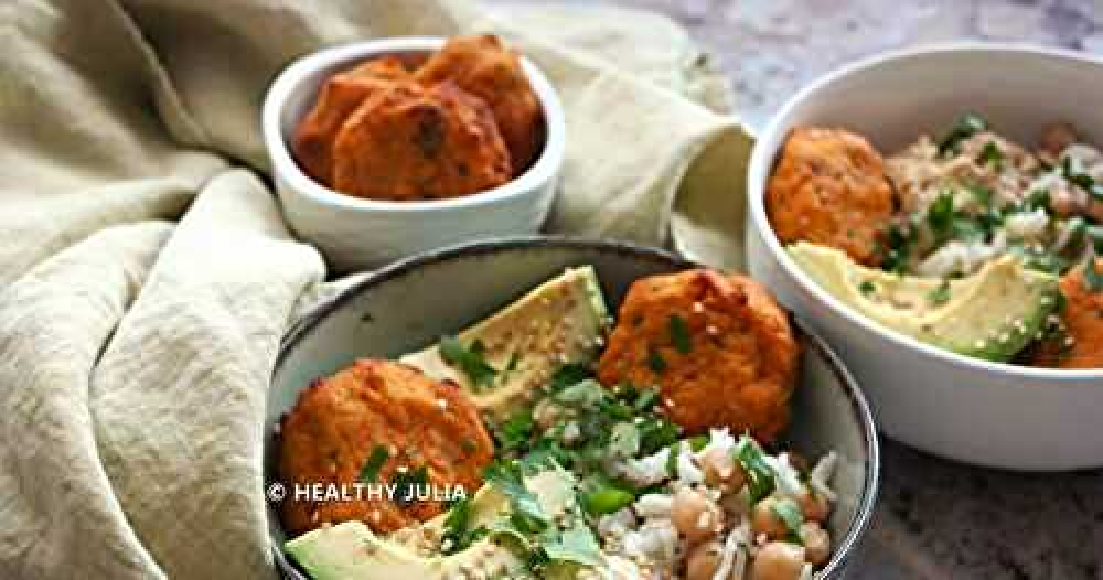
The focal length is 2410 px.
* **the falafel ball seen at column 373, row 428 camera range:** 721 mm
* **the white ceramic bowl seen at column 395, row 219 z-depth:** 790 mm
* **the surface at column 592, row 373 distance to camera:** 767 mm
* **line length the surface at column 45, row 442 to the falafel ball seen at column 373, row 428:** 97 mm
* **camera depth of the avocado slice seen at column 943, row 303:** 765 mm
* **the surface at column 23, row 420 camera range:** 706 mm
